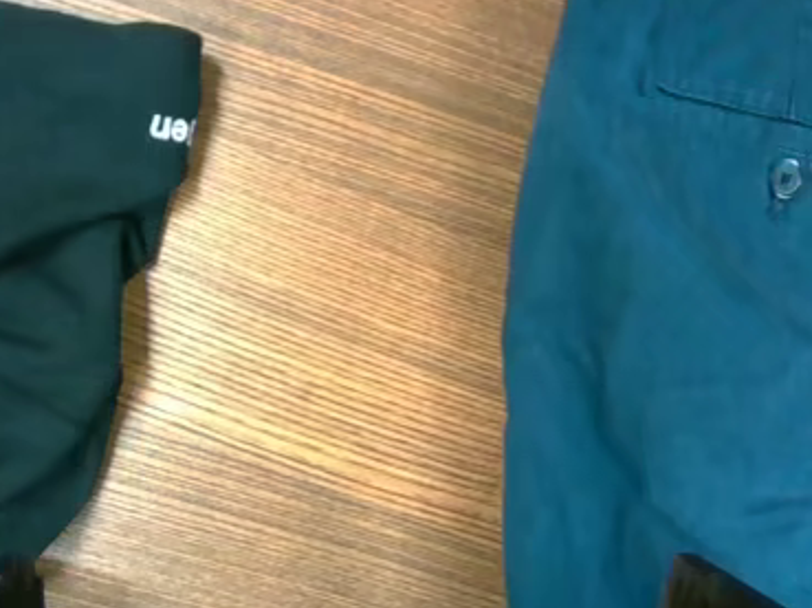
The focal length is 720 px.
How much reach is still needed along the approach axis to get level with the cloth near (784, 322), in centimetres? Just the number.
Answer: 17.4
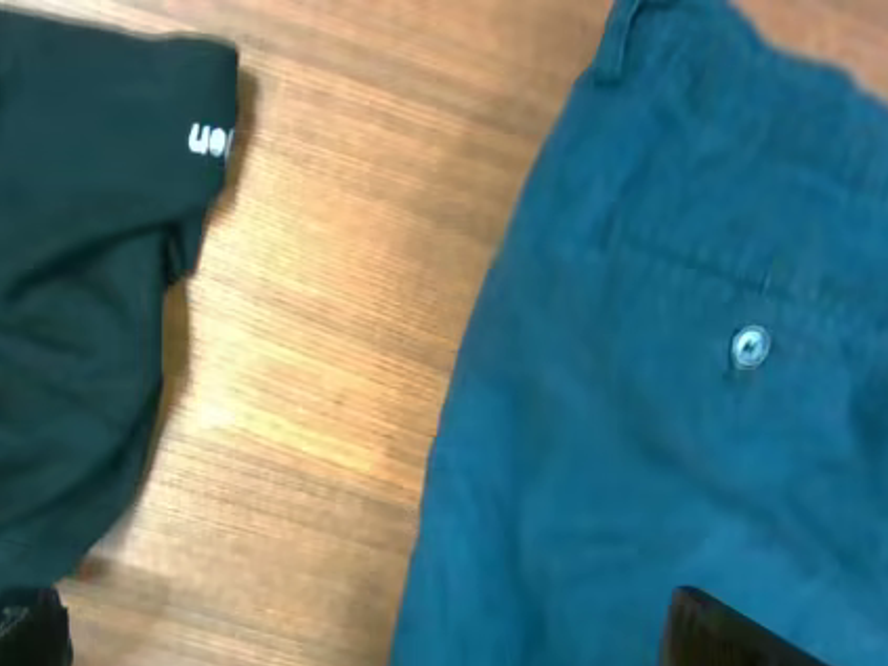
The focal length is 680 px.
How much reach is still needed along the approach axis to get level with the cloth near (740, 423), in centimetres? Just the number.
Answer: 15.0
